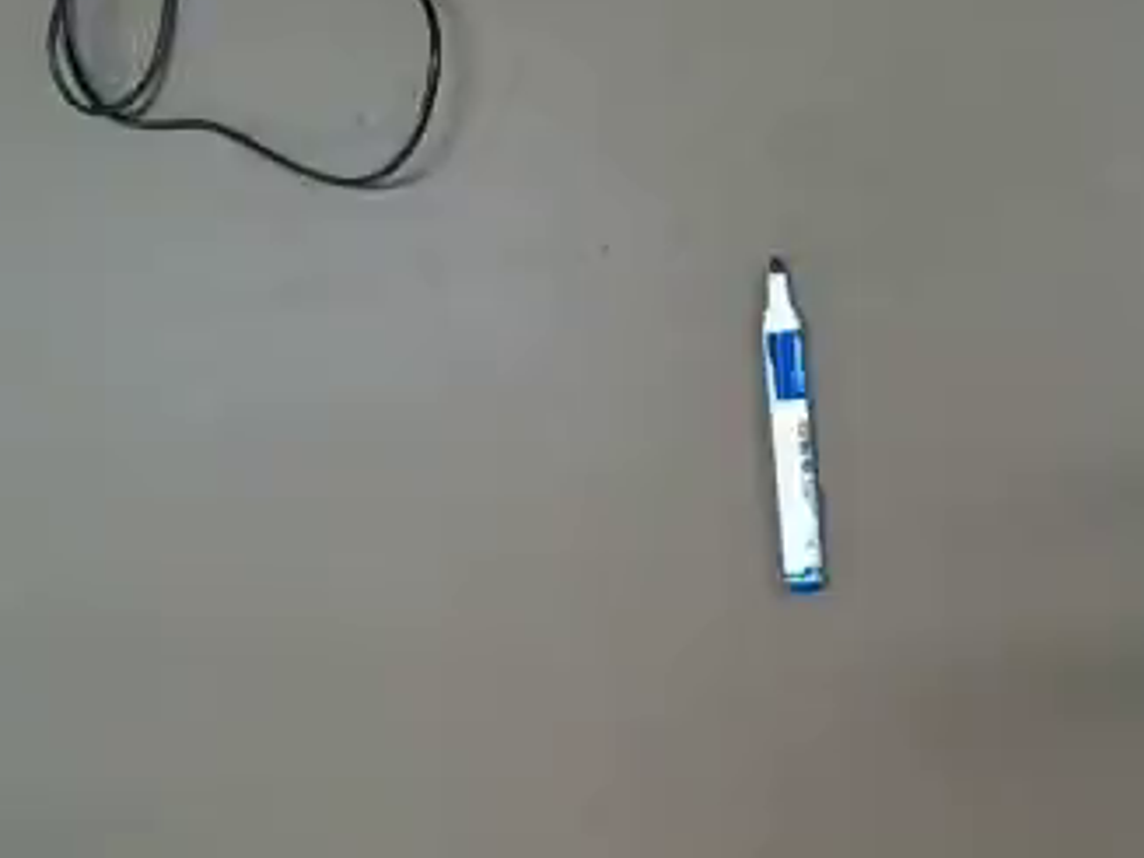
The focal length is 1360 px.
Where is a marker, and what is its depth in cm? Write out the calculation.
Location: (778, 327)
Endpoints: (776, 260), (805, 588)
Size in pixels = sqrt((805 - 776)^2 + (588 - 260)^2) = 329 px
Actual size ≈ 13.4 cm
Depth = focal length * actual size / size in pixels = 1360 * 13.4 / 329 = 55.4 cm
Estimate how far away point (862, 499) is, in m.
0.57
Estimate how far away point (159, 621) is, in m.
0.59
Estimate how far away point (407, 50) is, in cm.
55.3
